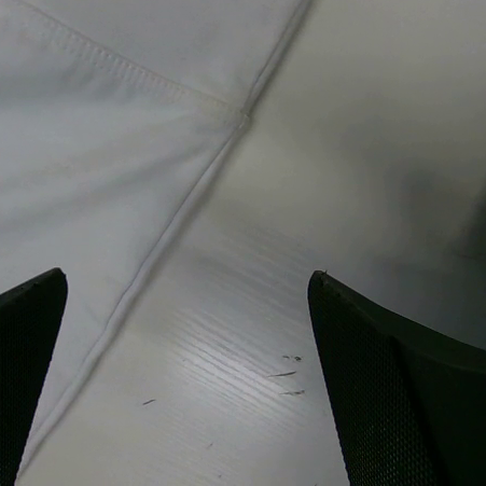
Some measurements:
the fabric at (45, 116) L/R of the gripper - left
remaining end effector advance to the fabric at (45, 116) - 86 millimetres
